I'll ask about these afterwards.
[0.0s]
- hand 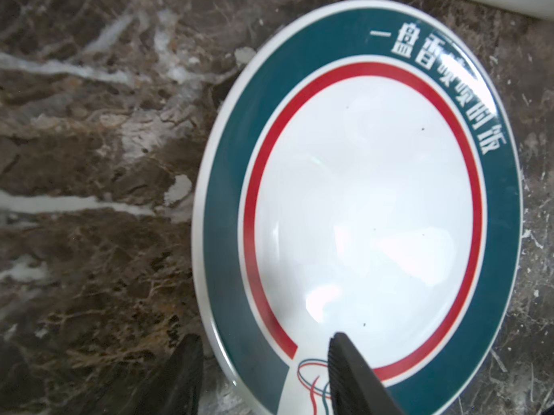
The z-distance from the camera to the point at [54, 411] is 90 mm.
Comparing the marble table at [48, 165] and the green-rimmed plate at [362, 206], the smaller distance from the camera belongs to the marble table.
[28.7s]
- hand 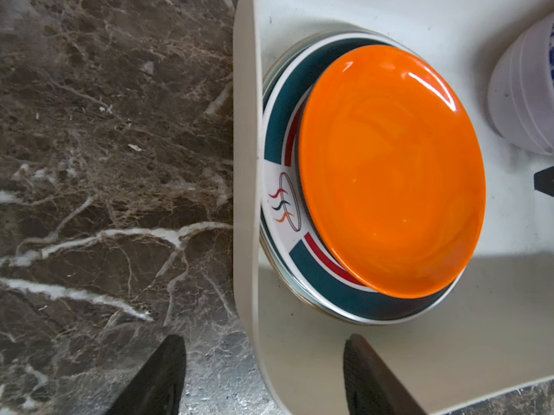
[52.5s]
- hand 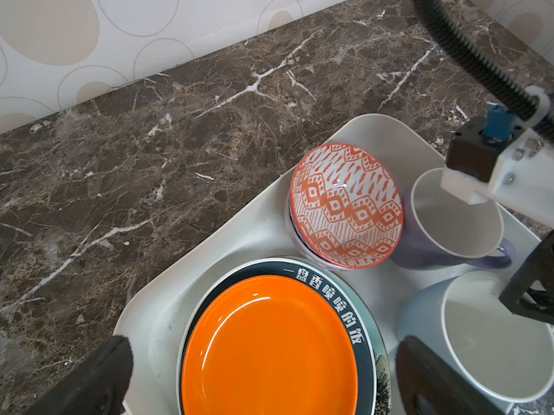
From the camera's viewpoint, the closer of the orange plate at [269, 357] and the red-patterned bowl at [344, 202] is the orange plate.
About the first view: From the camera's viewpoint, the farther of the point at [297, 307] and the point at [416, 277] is the point at [416, 277].
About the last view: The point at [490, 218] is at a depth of 274 mm.
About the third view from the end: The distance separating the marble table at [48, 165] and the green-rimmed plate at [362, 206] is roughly 125 mm.
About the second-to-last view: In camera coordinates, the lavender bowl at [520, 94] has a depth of 233 mm.
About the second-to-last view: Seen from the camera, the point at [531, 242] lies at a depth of 288 mm.
